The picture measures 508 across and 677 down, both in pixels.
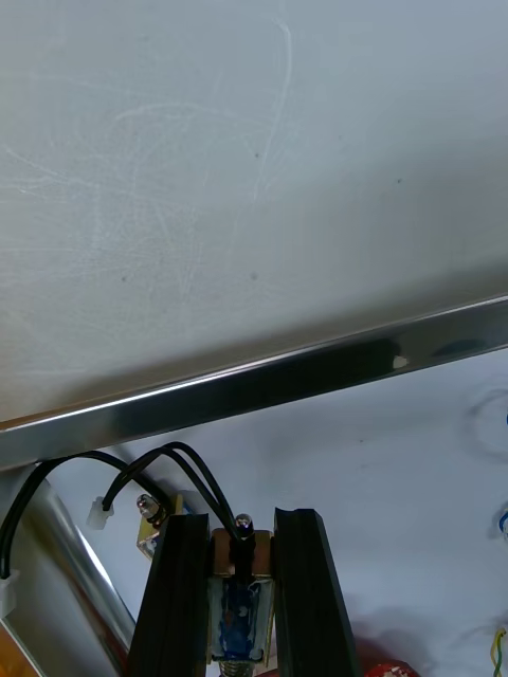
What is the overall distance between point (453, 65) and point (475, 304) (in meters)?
0.059

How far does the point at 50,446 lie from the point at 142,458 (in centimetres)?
3.4

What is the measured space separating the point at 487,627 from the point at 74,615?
15.5 cm

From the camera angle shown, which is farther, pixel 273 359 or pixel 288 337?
pixel 288 337

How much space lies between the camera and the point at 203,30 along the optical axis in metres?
0.098

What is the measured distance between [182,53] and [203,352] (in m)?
0.077

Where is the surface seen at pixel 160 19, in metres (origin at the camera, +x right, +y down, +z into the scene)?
(-0.020, -0.073, 0.097)

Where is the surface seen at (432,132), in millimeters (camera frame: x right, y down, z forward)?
(48, -50, 105)

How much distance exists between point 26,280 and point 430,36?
12.1 centimetres

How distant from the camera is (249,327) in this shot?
121mm

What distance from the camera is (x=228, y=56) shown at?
9.9cm

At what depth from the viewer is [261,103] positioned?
0.337 feet

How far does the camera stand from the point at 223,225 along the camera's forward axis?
11.2 cm

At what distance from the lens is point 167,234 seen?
0.113 meters

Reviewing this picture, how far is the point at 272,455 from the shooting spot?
13.4cm

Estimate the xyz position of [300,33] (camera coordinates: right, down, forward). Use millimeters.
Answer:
(13, -70, 98)

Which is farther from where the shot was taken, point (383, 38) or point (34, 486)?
point (34, 486)

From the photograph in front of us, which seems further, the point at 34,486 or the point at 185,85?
the point at 34,486

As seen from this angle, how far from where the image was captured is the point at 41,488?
0.134 m

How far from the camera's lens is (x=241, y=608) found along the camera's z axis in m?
0.095

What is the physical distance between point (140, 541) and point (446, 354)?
10.4cm
